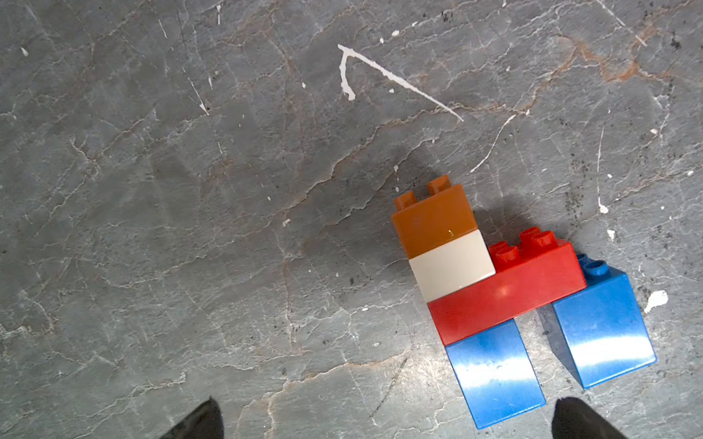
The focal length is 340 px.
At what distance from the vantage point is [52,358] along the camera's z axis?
0.211m

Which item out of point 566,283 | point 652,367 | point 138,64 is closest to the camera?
point 566,283

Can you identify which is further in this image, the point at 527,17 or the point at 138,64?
the point at 138,64

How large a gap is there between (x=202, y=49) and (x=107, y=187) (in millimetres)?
85

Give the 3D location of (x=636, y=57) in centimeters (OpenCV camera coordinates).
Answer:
(13.0, -6.9, 14.3)

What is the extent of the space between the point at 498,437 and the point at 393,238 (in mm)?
113

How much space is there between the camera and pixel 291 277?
18.1 cm

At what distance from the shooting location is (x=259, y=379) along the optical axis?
18.8cm

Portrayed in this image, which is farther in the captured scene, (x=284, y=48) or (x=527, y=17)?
(x=284, y=48)

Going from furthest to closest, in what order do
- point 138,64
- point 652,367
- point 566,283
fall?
point 138,64 → point 652,367 → point 566,283

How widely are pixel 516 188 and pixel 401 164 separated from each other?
2.22 inches

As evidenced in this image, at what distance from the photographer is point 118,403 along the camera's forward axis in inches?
8.08

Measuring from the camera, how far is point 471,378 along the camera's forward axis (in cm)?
13.6

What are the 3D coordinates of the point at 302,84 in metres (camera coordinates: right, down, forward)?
(-0.023, -0.062, 0.174)

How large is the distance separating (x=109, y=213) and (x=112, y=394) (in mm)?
96

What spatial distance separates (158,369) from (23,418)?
0.090 m

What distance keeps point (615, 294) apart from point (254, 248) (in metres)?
0.167

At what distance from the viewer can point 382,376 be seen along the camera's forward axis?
0.175 meters

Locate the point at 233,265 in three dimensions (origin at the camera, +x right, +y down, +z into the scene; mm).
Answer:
(-61, 23, 187)

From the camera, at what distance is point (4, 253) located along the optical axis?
0.212m

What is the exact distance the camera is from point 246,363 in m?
0.189

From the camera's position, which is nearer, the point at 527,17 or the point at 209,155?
the point at 527,17

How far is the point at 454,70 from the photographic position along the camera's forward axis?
0.159m
